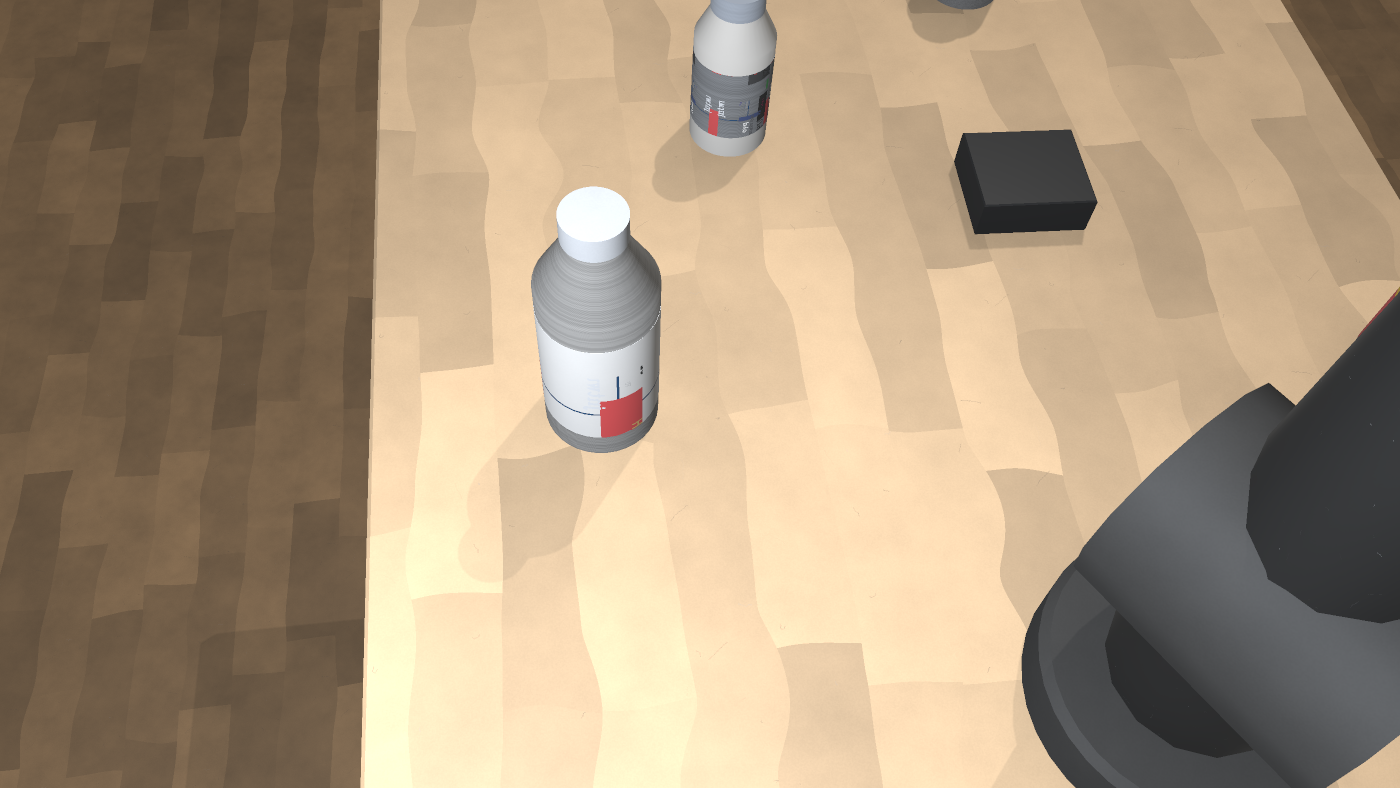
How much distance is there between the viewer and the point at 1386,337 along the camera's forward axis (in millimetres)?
348

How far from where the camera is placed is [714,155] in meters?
0.705

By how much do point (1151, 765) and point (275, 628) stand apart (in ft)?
3.403

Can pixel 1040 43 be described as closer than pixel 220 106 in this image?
Yes

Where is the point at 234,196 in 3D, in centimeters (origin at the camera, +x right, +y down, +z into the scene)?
(-63.3, -26.9, 162.4)

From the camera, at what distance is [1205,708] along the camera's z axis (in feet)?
1.486

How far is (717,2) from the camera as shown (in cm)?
62.9

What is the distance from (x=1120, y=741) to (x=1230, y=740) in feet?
0.136

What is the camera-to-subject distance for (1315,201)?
2.315 feet

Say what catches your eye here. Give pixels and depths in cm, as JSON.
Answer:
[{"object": "box", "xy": [1024, 181], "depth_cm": 67.0}]

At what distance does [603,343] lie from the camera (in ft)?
1.684

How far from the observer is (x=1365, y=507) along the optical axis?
35.7cm

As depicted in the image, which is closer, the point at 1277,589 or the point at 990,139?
the point at 1277,589

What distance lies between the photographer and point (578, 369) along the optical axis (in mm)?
531

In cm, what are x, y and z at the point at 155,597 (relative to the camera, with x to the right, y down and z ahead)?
(-59.5, 22.2, 130.4)

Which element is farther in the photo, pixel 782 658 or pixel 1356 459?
pixel 782 658

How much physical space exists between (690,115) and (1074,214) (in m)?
0.228

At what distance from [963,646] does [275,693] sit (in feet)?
3.043
